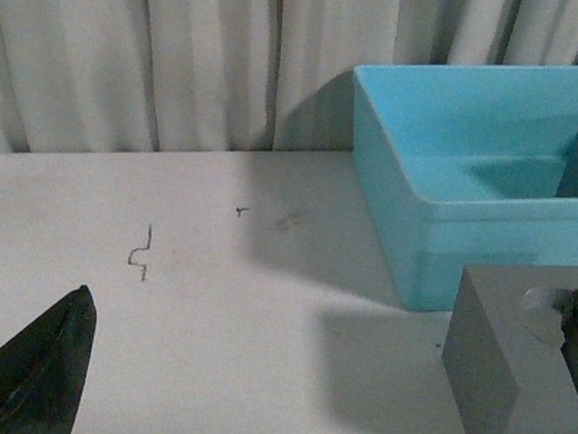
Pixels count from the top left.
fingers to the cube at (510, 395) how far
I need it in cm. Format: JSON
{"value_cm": 22.1}
